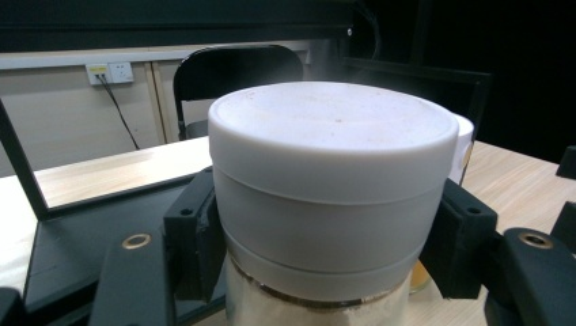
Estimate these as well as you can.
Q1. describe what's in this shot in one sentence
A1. A black gripper has its fingers around a container with a big white lid, with a light wood table, a black chair and a wall socket behind it.

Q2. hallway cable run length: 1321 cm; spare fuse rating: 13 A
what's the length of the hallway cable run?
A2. 1321 cm

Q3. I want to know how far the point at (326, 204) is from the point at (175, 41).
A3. 331 mm

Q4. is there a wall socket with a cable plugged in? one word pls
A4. Yes

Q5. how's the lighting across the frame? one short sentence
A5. The table and wall are well lit, but the upper right background is very dark.

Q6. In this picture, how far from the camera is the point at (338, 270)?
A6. 63 mm

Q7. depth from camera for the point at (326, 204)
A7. 56 mm

